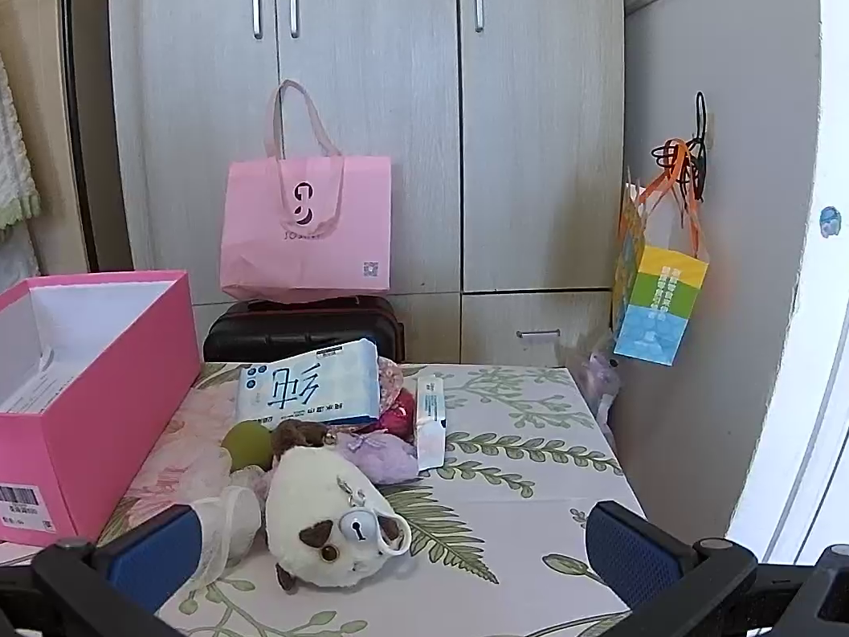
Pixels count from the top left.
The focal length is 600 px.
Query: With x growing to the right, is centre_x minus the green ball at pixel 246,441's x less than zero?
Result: no
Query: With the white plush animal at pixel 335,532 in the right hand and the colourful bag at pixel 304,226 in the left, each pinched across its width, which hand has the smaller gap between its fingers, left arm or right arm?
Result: right arm
